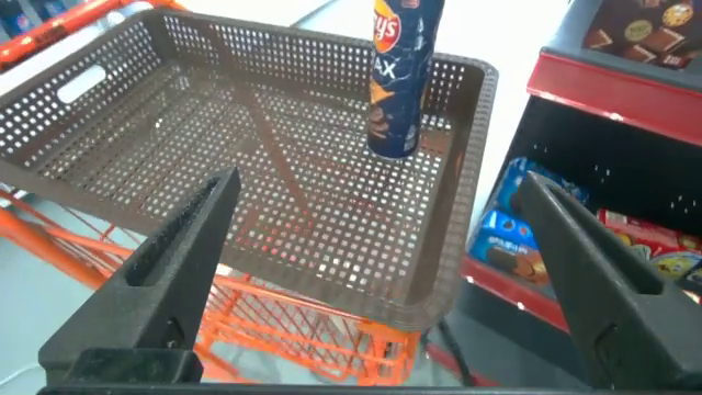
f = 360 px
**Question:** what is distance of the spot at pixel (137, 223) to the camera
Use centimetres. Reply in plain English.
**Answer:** The camera is separated from the spot at pixel (137, 223) by 31.1 centimetres.

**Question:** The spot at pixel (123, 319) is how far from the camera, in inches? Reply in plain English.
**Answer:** Relative to the camera, the spot at pixel (123, 319) sits at a depth of 2.8 inches.

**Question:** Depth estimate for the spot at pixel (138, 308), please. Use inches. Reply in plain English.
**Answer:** From the lens, the spot at pixel (138, 308) is about 2.9 inches away.

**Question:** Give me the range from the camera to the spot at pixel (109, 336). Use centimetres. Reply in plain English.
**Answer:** From the viewpoint of this photo, the spot at pixel (109, 336) is 6.7 centimetres away.

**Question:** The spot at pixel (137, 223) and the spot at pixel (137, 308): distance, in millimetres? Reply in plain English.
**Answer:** The segment joining the spot at pixel (137, 223) and the spot at pixel (137, 308) has a length of 278 millimetres.

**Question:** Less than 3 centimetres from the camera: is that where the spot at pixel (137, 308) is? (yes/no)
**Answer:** No

